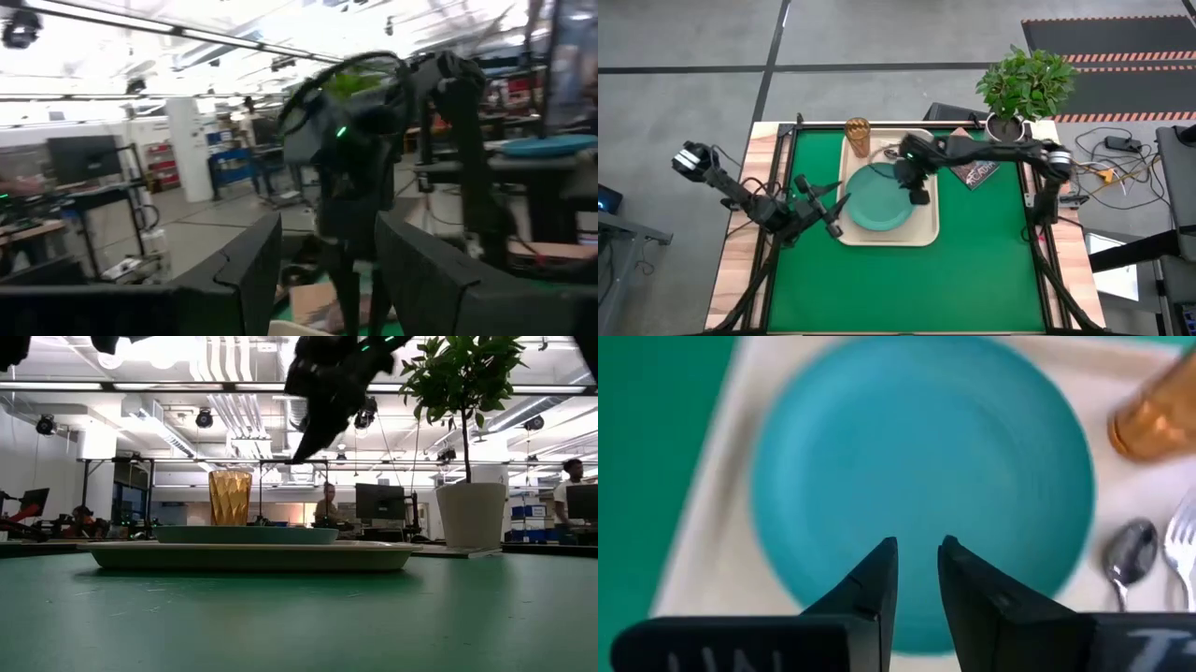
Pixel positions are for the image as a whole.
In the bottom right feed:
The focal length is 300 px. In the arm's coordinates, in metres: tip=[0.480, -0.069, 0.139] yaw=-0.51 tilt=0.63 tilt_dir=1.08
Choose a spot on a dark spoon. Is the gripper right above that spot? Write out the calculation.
Dark spoon: pixel (1129, 555)
Going straight down, the gripper lands at: (913, 572)
Error right in the picture ≈ 0.170 m
Error up in the picture ≈ 0.013 m
Picture right, in the arm's axes = (cos(yaw), sin(yaw)) = (cos(-0.51), sin(-0.51)) = (0.873, -0.488)
Picture up, in the arm's axes = (-sin(yaw), cos(yaw)) = (0.488, 0.873)
Move = error right × picture right + error up × picture up = 0.170 × (0.873, -0.488) + 0.013 × (0.488, 0.873) = (0.155, -0.072) m
Target = tip + move = (0.480, -0.069) + (0.155, -0.072) = (0.635, -0.141) m
Length of the move = √(0.155² + (-0.072)²) = 0.171 m
Lined up (within 0.02 m)? 0.171 ≥ 0.02, so no
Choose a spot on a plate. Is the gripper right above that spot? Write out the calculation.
Plate: pixel (919, 476)
Going straight down, the gripper lands at: (913, 572)
Error right in the picture ≈ 0.006 m
Error up in the picture ≈ 0.077 m
Picture right, in the arm's axes = (cos(yaw), sin(yaw)) = (cos(-0.51), sin(-0.51)) = (0.873, -0.488)
Picture up, in the arm's axes = (-sin(yaw), cos(yaw)) = (0.488, 0.873)
Move = error right × picture right + error up × picture up = 0.006 × (0.873, -0.488) + 0.077 × (0.488, 0.873) = (0.043, 0.064) m
Target = tip + move = (0.480, -0.069) + (0.043, 0.064) = (0.523, -0.005) m
Length of the move = √(0.043² + 0.064²) = 0.077 m
Lined up (within 0.02 m)? 0.077 ≥ 0.02, so no
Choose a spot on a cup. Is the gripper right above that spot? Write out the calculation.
Cup: pixel (1154, 416)
Going straight down, the gripper lands at: (913, 572)
Error right in the picture ≈ 0.178 m
Error up in the picture ≈ 0.111 m
Picture right, in the arm's axes = (cos(yaw), sin(yaw)) = (cos(-0.51), sin(-0.51)) = (0.873, -0.488)
Picture up, in the arm's axes = (-sin(yaw), cos(yaw)) = (0.488, 0.873)
Move = error right × picture right + error up × picture up = 0.178 × (0.873, -0.488) + 0.111 × (0.488, 0.873) = (0.210, 0.010) m
Target = tip + move = (0.480, -0.069) + (0.210, 0.010) = (0.690, -0.059) m
Length of the move = √(0.210² + 0.010²) = 0.210 m
Lined up (within 0.02 m)? 0.210 ≥ 0.02, so no
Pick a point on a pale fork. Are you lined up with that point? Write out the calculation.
Pale fork: pixel (1180, 546)
Going straight down, the gripper lands at: (913, 572)
Error right in the picture ≈ 0.216 m
Error up in the picture ≈ 0.021 m
Picture right, in the arm's axes = (cos(yaw), sin(yaw)) = (cos(-0.51), sin(-0.51)) = (0.873, -0.488)
Picture up, in the arm's axes = (-sin(yaw), cos(yaw)) = (0.488, 0.873)
Move = error right × picture right + error up × picture up = 0.216 × (0.873, -0.488) + 0.021 × (0.488, 0.873) = (0.199, -0.087) m
Target = tip + move = (0.480, -0.069) + (0.199, -0.087) = (0.679, -0.156) m
Length of the move = √(0.199² + (-0.087)²) = 0.217 m
Lined up (within 0.02 m)? 0.217 ≥ 0.02, so no
